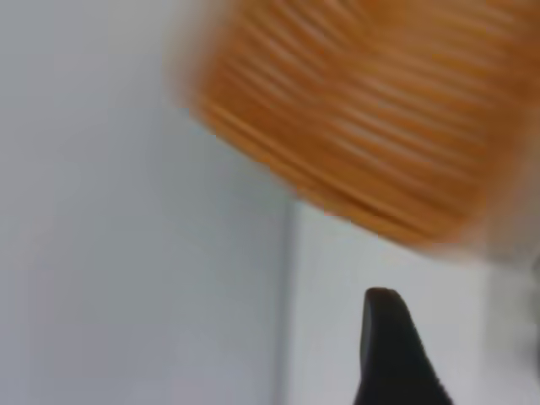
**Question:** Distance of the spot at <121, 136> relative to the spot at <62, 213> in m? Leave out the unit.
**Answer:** 0.072

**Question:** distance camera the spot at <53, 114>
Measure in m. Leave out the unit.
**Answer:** 0.364

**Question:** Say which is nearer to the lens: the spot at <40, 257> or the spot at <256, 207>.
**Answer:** spot at <40, 257>

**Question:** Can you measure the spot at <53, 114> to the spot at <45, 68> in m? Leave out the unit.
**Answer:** 0.031

